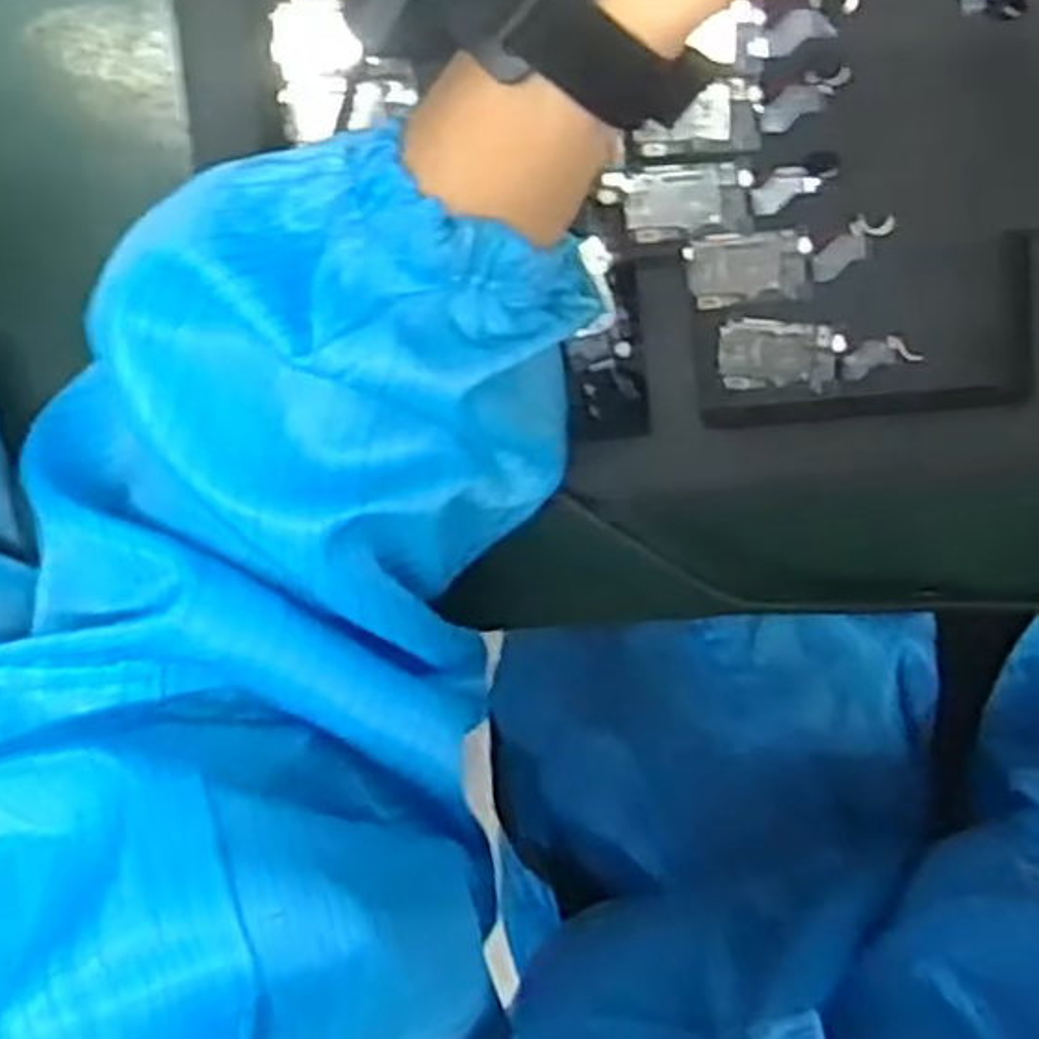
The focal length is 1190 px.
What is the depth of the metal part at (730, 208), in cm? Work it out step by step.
Edge pixels: (600, 194), (825, 184)
Real size ≈ 6.9 cm
Size in pixels = sqrt((825 - 600)^2 + (194 - 184)^2) = 225 px
Distance from the camera = focal length * real size / size in pixels = 1190 * 6.9 / 225 = 36.5 cm
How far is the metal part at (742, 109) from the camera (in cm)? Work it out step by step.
Edge pixels: (634, 151), (849, 72)
Real size ≈ 6.9 cm
Size in pixels = sqrt((849 - 634)^2 + (151 - 72)^2) = 229 px
Distance from the camera = focal length * real size / size in pixels = 1190 * 6.9 / 229 = 35.9 cm
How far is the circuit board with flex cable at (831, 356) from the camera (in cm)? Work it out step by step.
Edge pixels: (714, 355), (923, 357)
Real size ≈ 6.6 cm
Size in pixels = sqrt((923 - 714)^2 + (357 - 355)^2) = 209 px
Distance from the camera = focal length * real size / size in pixels = 1190 * 6.6 / 209 = 37.6 cm
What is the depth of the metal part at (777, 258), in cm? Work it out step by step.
Edge pixels: (684, 254), (894, 230)
Real size ≈ 6.6 cm
Size in pixels = sqrt((894 - 684)^2 + (254 - 230)^2) = 211 px
Distance from the camera = focal length * real size / size in pixels = 1190 * 6.6 / 211 = 37.2 cm
